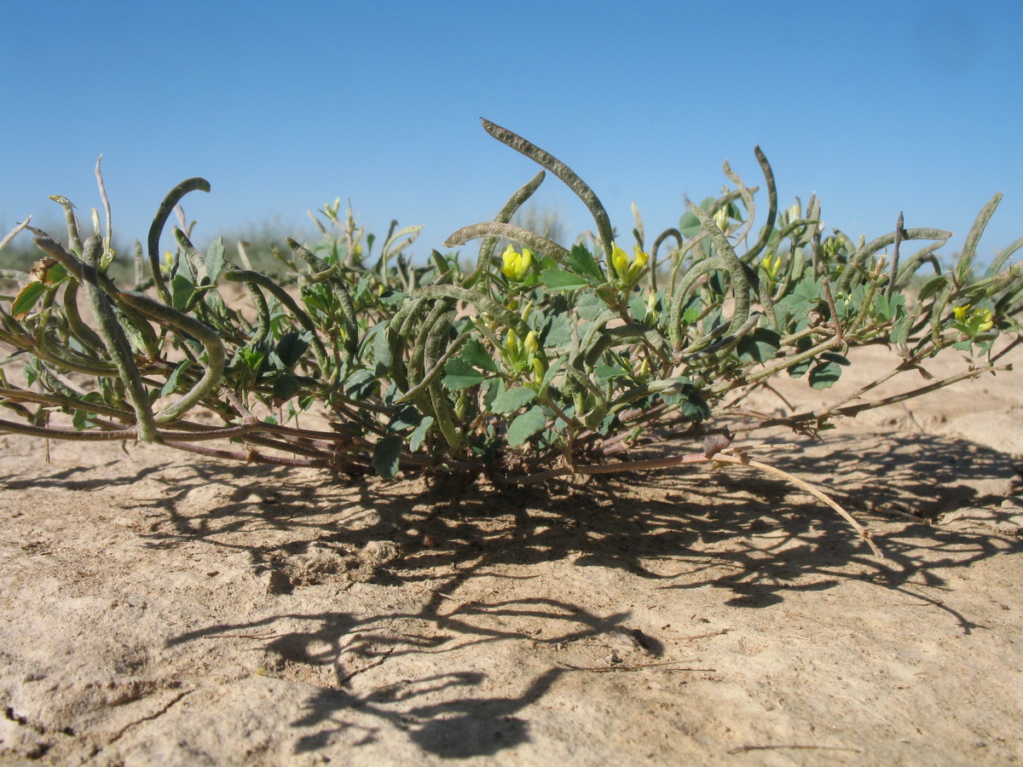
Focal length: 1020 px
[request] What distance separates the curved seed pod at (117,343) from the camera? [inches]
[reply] approx. 7.5 in
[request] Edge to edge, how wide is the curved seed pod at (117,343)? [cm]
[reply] approx. 0.4 cm
